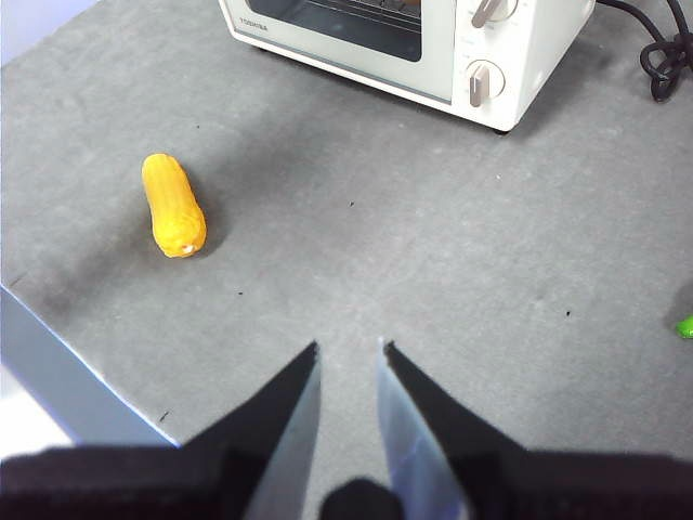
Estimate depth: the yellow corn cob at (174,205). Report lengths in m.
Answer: approximately 0.446m
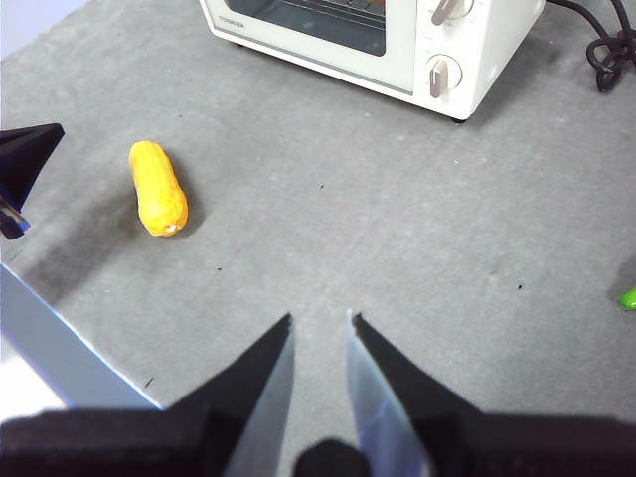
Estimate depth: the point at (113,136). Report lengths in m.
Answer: approximately 0.546m
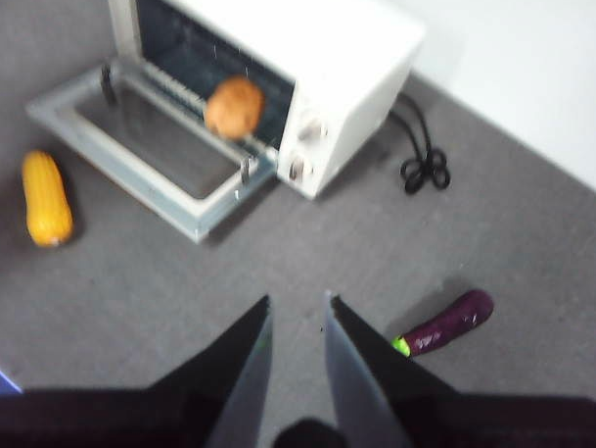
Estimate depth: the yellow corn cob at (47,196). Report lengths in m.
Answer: approximately 0.516m
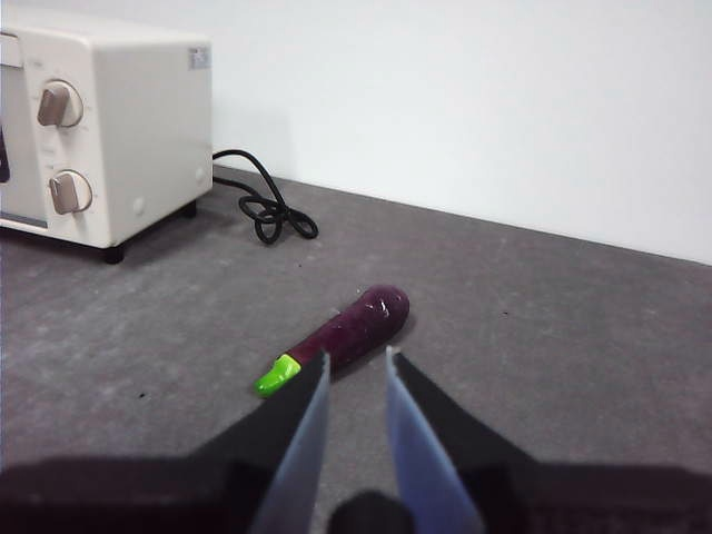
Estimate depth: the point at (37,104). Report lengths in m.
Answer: approximately 0.409m
